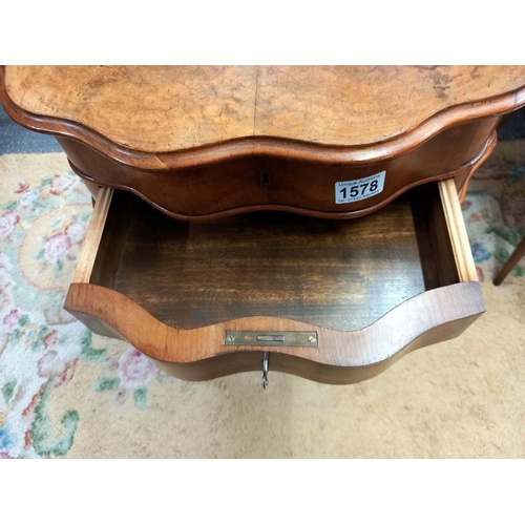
**Please determine whether point (347, 251) is closer to the camera than the white label card.
A) Yes B) No**
B) No

**What's the distance between point (385, 335) and the white label card at (359, 188)?
A) 14.6 centimetres B) 6.9 centimetres C) 30.7 centimetres D) 64.9 centimetres**
A) 14.6 centimetres

**Give me the range from the camera to point (301, 333).
A) 32.7 centimetres B) 58.4 centimetres**
B) 58.4 centimetres

**Quick one: depth of point (65, 102)?
A) 149.9 centimetres B) 93.0 centimetres C) 57.7 centimetres**
C) 57.7 centimetres

**i need the depth for point (385, 335)
A) 124.9 centimetres B) 57.7 centimetres**
B) 57.7 centimetres

